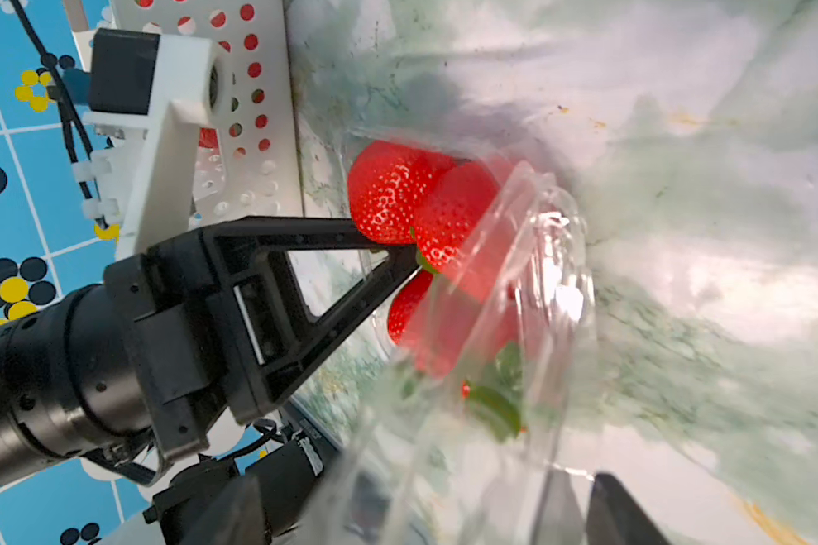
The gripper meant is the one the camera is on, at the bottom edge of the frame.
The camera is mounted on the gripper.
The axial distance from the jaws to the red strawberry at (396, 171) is 10.8 cm.
